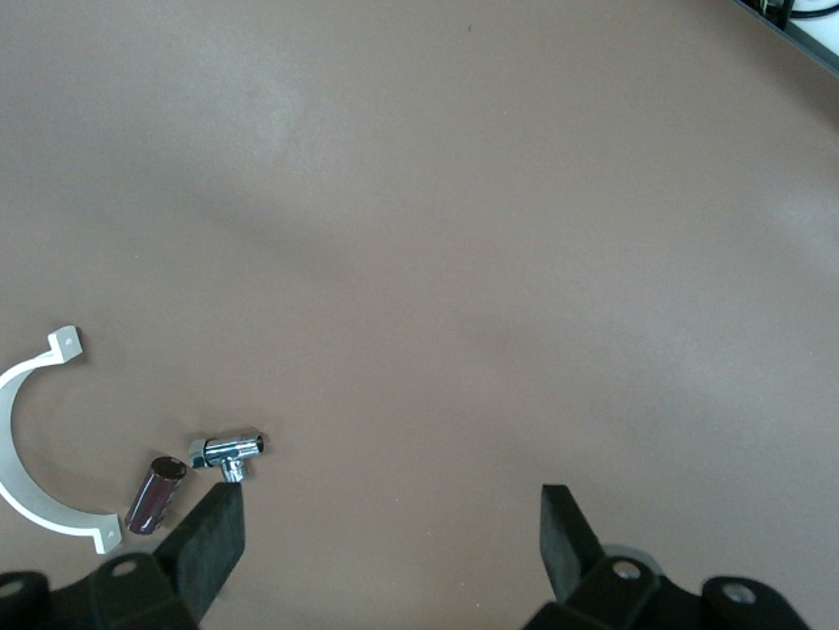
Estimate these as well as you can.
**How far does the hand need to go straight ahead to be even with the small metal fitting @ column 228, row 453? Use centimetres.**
25.4 cm

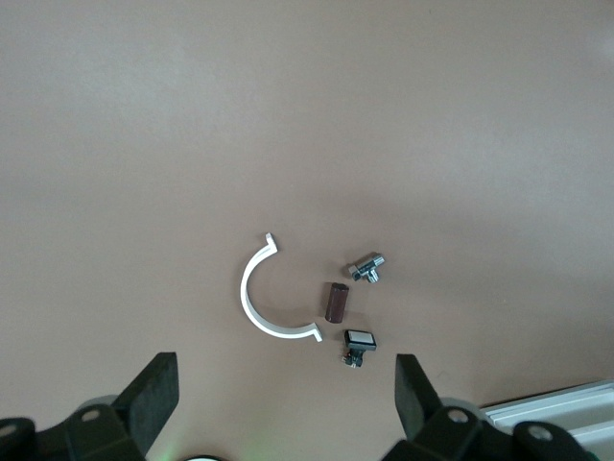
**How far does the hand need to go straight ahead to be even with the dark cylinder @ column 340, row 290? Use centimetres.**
43.1 cm

